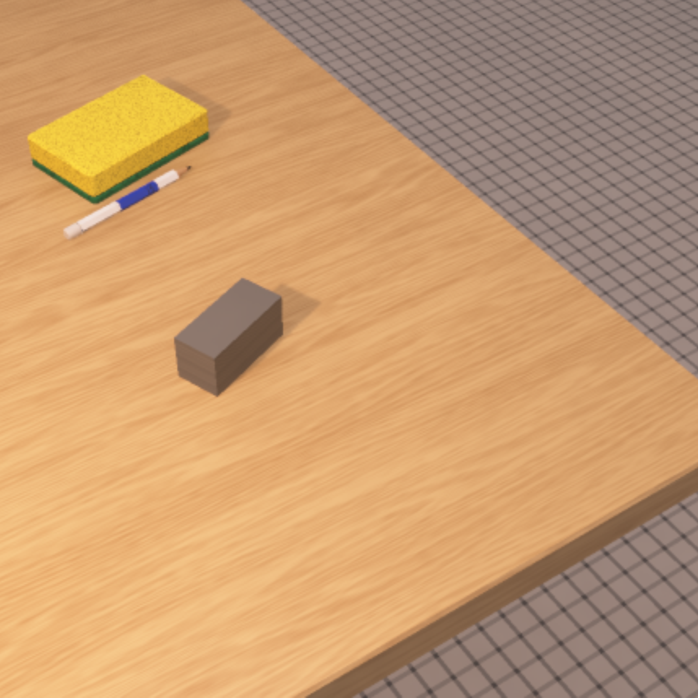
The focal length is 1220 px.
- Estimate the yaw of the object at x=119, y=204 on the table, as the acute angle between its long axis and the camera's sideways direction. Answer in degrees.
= 46
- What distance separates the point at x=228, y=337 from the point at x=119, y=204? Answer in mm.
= 178
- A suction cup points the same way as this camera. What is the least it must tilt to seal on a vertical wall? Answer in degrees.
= 45
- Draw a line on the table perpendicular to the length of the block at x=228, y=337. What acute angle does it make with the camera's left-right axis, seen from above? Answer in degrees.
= 34
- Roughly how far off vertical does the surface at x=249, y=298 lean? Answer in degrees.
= 90
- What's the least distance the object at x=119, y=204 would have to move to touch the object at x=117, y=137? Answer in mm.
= 12
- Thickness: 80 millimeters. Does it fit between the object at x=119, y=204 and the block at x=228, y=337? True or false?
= True.
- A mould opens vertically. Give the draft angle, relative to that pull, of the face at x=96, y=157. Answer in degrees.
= 90
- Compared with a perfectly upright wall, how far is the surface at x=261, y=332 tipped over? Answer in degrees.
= 0
